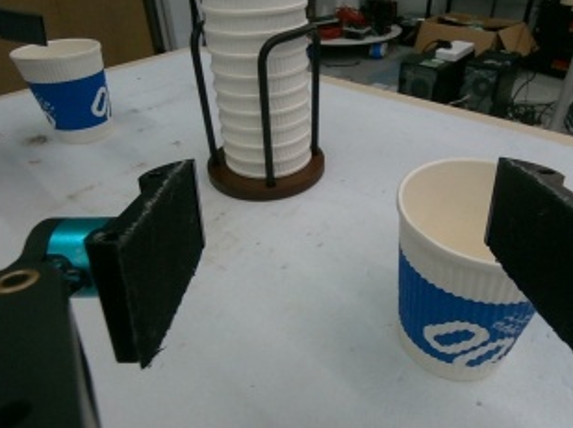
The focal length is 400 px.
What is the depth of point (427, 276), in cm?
16.5
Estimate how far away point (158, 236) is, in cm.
8.0
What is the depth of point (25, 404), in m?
0.044
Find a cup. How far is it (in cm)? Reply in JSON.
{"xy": [464, 308], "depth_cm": 16.2}
